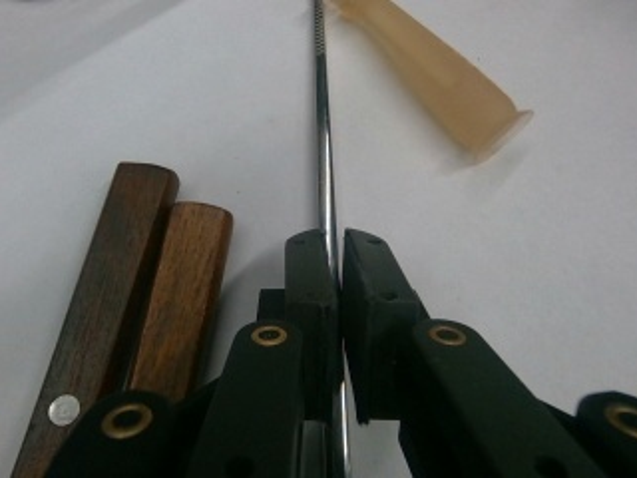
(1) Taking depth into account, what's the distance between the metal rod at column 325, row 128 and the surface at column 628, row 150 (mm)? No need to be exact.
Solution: about 101 mm
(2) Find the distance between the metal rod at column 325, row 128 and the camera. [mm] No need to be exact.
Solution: about 131 mm
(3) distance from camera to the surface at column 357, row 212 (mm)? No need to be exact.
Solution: about 122 mm
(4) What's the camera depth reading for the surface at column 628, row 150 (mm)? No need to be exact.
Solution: about 147 mm
